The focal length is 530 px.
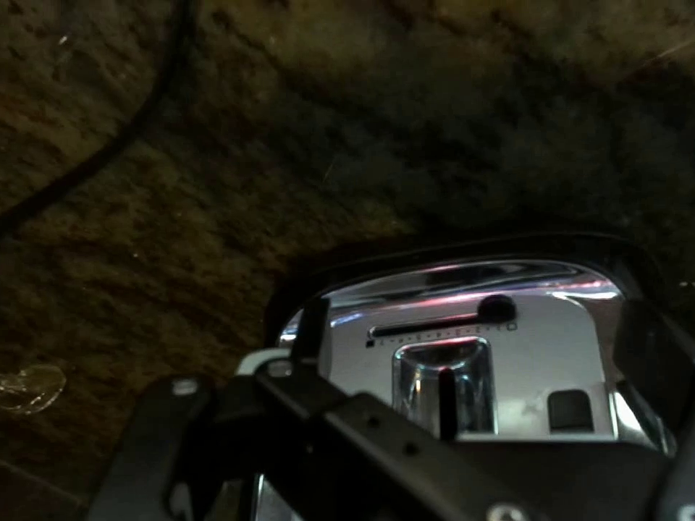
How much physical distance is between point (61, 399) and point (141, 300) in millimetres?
130

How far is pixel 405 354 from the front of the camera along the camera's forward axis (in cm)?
19.3

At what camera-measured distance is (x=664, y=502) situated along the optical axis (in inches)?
2.76

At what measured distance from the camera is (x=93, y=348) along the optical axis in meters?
0.32

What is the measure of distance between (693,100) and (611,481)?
0.527 ft

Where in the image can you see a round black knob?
(497,309)

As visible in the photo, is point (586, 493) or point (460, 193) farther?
point (460, 193)

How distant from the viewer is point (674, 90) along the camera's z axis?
0.18 metres

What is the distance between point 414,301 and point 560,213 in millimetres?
77

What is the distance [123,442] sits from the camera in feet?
0.31

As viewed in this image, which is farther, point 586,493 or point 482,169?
point 482,169

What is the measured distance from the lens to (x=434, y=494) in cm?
7.2

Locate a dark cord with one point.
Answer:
[99,155]

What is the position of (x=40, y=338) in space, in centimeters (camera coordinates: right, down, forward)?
(-18.1, 4.6, 32.2)

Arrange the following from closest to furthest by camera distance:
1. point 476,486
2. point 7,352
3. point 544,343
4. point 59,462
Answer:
point 476,486 → point 544,343 → point 7,352 → point 59,462

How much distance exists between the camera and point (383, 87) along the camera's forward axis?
198 millimetres

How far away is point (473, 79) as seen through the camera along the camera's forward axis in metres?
0.19

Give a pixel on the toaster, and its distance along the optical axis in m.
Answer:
[541,340], 0.177 m

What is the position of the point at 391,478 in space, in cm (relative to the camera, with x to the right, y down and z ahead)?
(0.7, 3.2, 7.9)

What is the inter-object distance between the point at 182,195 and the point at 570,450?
7.74 inches
